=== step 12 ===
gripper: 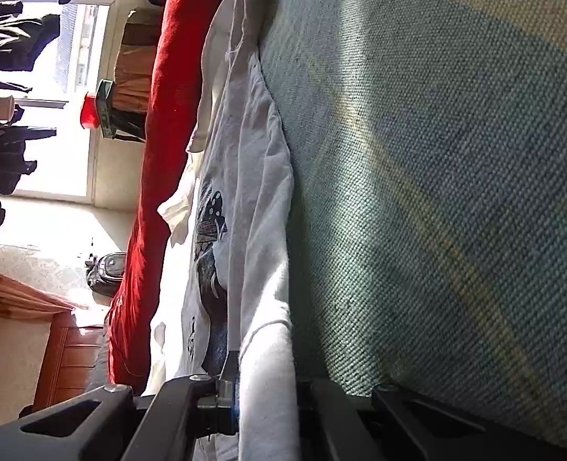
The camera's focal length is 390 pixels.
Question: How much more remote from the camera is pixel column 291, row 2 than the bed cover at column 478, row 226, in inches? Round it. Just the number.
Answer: 6

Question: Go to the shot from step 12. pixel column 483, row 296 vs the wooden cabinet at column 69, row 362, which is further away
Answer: wooden cabinet at column 69, row 362

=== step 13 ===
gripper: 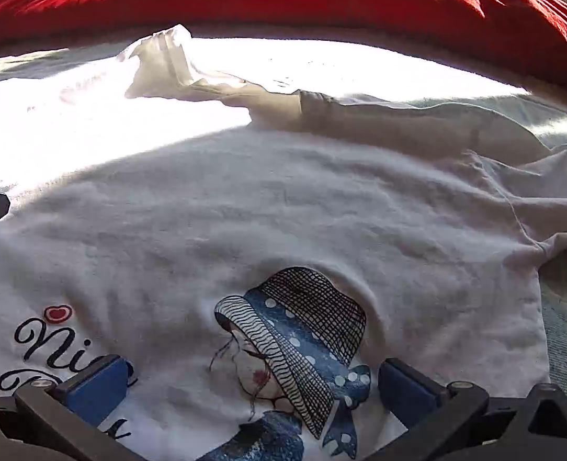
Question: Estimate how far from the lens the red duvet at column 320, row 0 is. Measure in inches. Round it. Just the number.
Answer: 21

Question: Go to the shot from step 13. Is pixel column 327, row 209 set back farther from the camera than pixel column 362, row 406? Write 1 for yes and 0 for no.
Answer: 1

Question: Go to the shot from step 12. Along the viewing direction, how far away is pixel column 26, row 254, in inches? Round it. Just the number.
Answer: 87

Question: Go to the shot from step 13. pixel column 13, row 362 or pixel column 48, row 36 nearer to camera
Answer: pixel column 13, row 362

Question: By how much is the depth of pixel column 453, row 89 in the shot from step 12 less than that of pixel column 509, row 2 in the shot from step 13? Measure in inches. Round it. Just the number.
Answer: 16

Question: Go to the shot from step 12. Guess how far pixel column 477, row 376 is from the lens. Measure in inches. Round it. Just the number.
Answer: 3

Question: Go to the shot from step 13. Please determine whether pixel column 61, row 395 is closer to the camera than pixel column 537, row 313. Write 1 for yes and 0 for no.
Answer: 1

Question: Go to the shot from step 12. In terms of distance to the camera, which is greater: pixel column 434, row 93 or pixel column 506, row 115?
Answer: pixel column 434, row 93

